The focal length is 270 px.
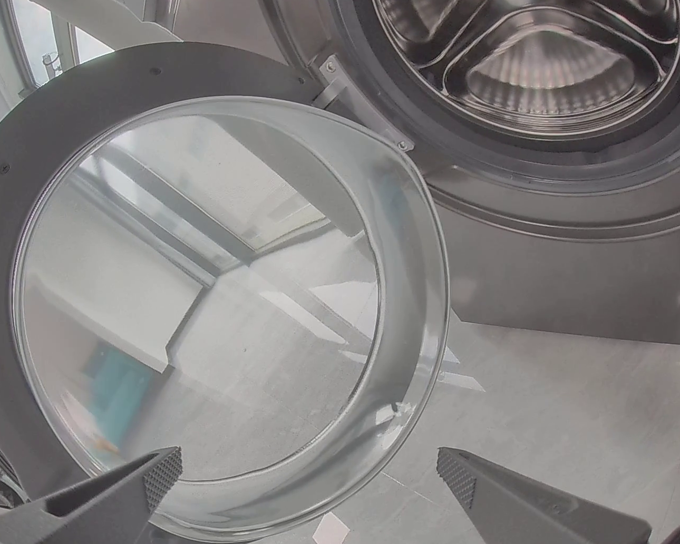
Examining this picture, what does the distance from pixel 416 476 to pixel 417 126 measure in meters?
0.54

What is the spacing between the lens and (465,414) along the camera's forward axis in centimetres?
43.5

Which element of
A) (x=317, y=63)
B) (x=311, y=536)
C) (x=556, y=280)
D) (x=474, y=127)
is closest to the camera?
(x=317, y=63)

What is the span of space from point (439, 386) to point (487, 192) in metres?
0.39

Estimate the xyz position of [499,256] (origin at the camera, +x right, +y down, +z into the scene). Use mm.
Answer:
(220, -26, 356)

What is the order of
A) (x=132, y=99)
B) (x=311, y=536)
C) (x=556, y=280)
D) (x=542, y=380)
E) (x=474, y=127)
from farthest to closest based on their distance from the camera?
(x=311, y=536) > (x=542, y=380) > (x=556, y=280) > (x=474, y=127) > (x=132, y=99)

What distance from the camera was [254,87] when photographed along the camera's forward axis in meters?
0.22

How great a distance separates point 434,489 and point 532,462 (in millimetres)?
170

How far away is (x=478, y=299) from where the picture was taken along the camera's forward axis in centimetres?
46.2

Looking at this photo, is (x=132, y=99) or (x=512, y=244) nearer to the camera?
(x=132, y=99)

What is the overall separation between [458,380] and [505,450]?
16.3cm

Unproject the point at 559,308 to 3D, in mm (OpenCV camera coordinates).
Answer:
(335, 43, 357)

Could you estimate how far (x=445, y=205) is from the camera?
1.112 feet

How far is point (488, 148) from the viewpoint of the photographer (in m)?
0.27

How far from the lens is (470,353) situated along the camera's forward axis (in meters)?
0.51

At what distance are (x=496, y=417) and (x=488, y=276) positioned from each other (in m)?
0.24

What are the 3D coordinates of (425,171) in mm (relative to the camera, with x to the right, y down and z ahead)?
(102, -121, 319)

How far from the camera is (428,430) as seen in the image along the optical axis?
0.46 m

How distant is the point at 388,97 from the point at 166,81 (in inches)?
8.16

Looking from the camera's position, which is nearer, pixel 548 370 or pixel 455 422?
pixel 548 370

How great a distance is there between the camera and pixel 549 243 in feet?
0.95

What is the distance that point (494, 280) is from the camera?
39.9 centimetres

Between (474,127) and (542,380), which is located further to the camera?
(542,380)
